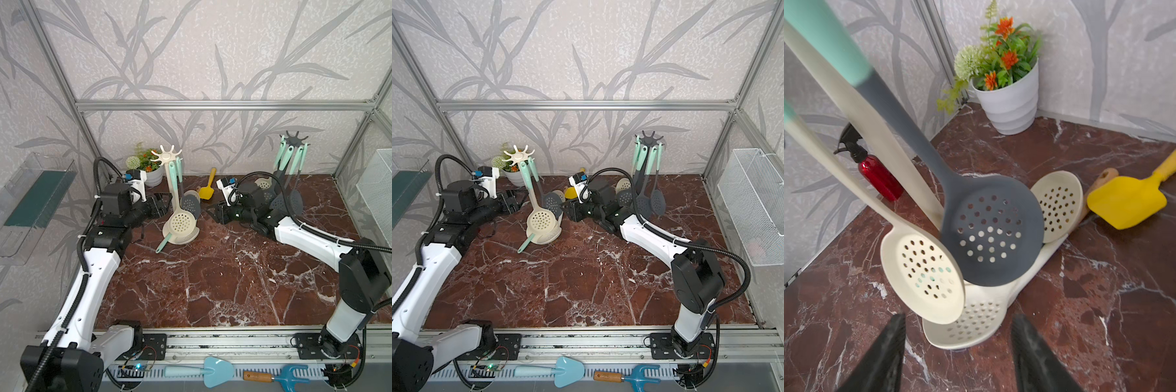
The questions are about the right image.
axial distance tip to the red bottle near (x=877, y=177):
38.3 centimeters
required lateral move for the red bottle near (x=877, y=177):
left
